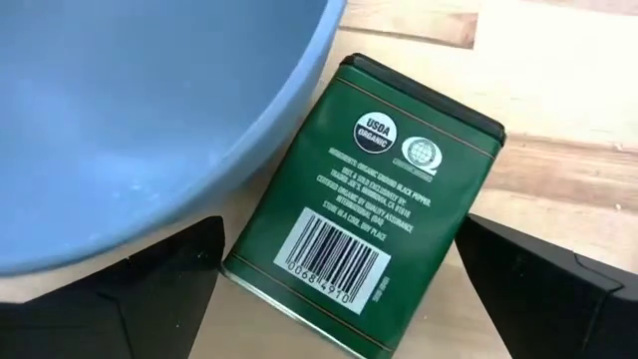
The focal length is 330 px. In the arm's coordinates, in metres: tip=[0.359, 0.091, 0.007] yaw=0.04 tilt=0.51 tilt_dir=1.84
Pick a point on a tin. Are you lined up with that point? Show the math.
Tin: pixel (364, 218)
Going straight down, the gripper lands at: (349, 232)
Offset right in the image ≈ 0.005 m
Offset up in the image ≈ 0.005 m
Image right, in the arm's axes = (cos(yaw), sin(yaw)) = (cos(0.04), sin(0.04)) = (0.999, 0.040)
Image up, in the arm's axes = (-sin(yaw), cos(yaw)) = (-0.040, 0.999)
Move = offset right × image right + offset up × image up = 0.005 × (0.999, 0.040) + 0.005 × (-0.040, 0.999) = (0.005, 0.005) m
Target = tip + move = (0.359, 0.091) + (0.005, 0.005) = (0.364, 0.096) m
Length of the move = √(0.005² + 0.005²) = 0.007 m
Lined up (within 0.02 m)? 0.007 < 0.02, so yes
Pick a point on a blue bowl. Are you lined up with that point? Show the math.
Blue bowl: pixel (150, 110)
Going straight down, the gripper lands at: (349, 232)
Offset right in the image ≈ -0.078 m
Offset up in the image ≈ 0.046 m
Image right, in the arm's axes = (cos(yaw), sin(yaw)) = (cos(0.04), sin(0.04)) = (0.999, 0.040)
Image up, in the arm's axes = (-sin(yaw), cos(yaw)) = (-0.040, 0.999)
Move = offset right × image right + offset up × image up = -0.078 × (0.999, 0.040) + 0.046 × (-0.040, 0.999) = (-0.080, 0.043) m
Target = tip + move = (0.359, 0.091) + (-0.080, 0.043) = (0.279, 0.134) m
Length of the move = √((-0.080)² + 0.043²) = 0.091 m
Lined up (within 0.02 m)? 0.091 ≥ 0.02, so no
